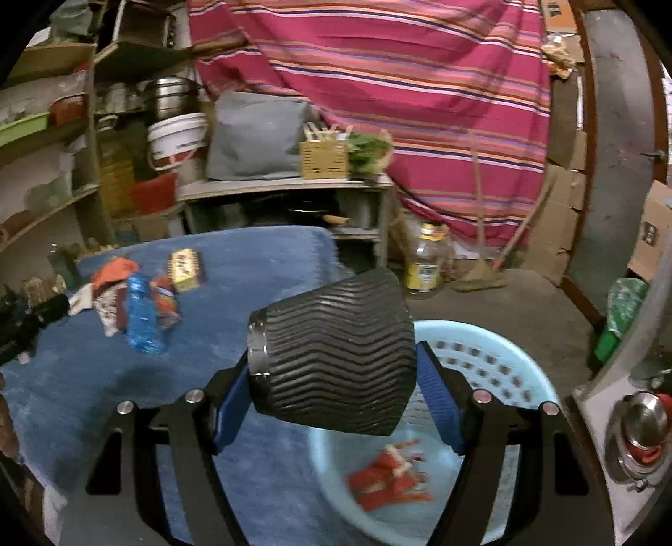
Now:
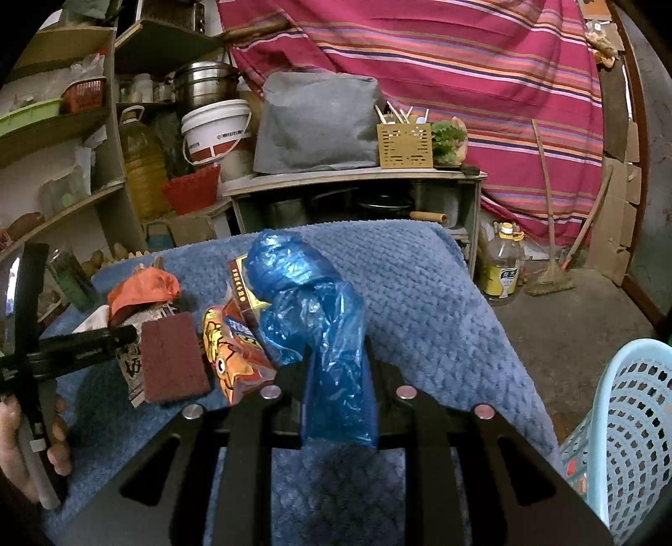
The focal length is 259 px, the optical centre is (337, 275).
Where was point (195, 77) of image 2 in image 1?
[161, 92]
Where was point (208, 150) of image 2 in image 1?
[168, 158]
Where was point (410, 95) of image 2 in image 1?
[348, 109]
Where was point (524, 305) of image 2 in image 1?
[447, 300]
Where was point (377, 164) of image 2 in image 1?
[300, 175]
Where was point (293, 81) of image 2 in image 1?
[239, 100]
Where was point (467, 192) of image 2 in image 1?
[378, 199]
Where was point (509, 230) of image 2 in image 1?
[429, 231]
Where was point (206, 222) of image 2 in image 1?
[163, 222]
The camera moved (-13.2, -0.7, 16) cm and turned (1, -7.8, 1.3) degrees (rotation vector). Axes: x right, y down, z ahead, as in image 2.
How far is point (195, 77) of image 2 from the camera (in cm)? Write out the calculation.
In image 1: (161, 92)
Lens distortion: too large to triangulate
Depth by eye ≈ 65.5 cm
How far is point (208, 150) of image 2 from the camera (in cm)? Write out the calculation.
In image 1: (168, 158)
Lens distortion: too large to triangulate
Depth by eye ≈ 79.6 cm
